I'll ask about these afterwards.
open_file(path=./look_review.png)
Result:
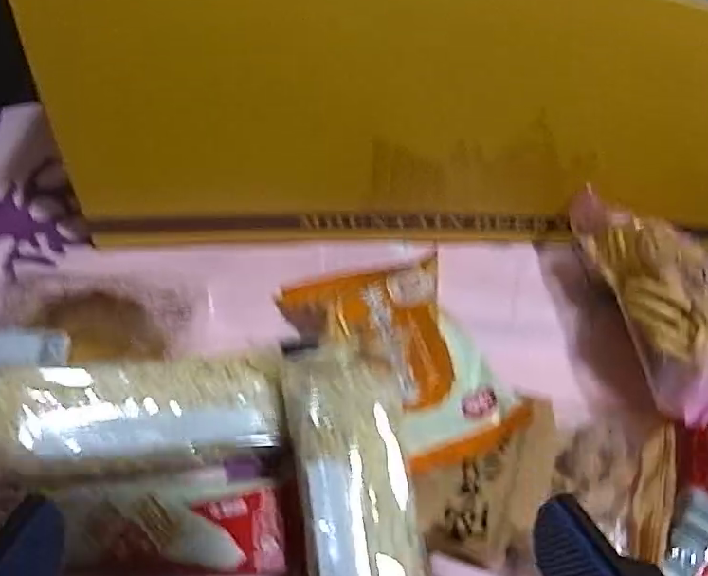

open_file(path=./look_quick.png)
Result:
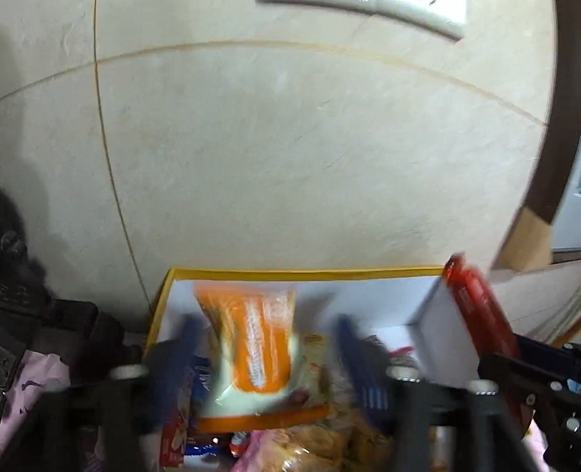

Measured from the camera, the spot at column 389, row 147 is 9 inches away.
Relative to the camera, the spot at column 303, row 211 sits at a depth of 10 inches.
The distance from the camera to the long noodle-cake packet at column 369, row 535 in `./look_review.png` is 5 inches.
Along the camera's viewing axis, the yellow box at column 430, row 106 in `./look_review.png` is 7 inches out.
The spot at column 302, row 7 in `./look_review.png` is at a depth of 6 inches.
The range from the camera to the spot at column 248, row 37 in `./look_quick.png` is 6 inches.
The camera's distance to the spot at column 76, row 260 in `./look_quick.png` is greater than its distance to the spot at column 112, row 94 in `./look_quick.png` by 3 inches.
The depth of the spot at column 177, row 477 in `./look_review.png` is 6 inches.
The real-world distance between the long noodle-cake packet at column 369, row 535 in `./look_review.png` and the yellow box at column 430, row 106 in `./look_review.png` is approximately 5 inches.
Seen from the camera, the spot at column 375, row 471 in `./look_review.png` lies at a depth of 5 inches.
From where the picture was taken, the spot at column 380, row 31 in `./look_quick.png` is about 6 inches away.
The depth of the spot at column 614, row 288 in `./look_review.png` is 7 inches.
